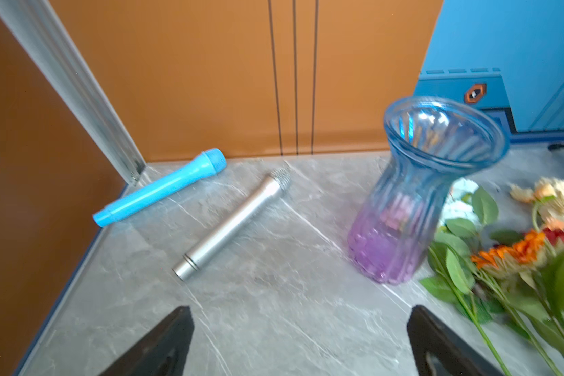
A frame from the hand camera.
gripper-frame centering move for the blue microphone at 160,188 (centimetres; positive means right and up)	-26, -10
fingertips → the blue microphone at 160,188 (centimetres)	42
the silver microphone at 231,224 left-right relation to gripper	left
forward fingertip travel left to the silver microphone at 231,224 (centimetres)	24
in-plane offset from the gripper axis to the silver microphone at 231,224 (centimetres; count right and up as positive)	-11, -12
